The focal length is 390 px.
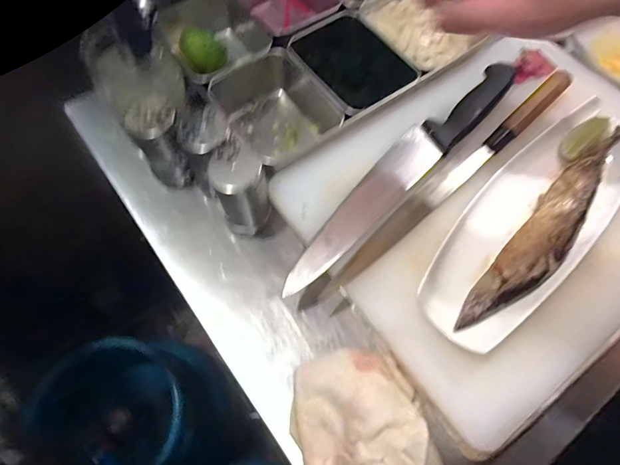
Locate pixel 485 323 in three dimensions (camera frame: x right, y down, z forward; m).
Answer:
(0.141, 0.073, 0.311)

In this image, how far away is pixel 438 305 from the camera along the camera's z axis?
320 mm

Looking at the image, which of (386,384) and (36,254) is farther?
(36,254)

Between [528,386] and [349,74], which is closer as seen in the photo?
[528,386]

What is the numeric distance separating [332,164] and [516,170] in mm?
181

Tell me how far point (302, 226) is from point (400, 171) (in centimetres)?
11.4

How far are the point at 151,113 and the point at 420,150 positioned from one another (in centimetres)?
26.5

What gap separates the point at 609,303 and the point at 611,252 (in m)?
0.050

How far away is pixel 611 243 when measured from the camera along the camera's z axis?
0.371 metres

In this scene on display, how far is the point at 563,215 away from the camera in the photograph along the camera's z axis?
0.340 metres

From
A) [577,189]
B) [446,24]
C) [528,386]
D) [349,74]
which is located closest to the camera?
[446,24]

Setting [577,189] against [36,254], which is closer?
[577,189]

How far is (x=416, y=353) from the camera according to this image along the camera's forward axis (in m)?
0.321

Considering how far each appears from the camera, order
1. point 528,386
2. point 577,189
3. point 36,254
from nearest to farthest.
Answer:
point 528,386, point 577,189, point 36,254

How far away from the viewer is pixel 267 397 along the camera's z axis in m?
0.360

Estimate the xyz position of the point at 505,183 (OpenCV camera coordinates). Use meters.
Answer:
(0.190, -0.048, 0.376)

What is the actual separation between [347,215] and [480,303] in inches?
5.75

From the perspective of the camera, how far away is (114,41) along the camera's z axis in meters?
0.396

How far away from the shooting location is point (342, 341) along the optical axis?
0.375m

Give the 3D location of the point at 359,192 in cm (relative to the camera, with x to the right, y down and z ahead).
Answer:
(5.1, -4.1, 39.6)

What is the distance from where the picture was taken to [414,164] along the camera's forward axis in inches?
15.29

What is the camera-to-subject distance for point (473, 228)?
0.349 metres

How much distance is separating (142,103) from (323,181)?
0.621 feet
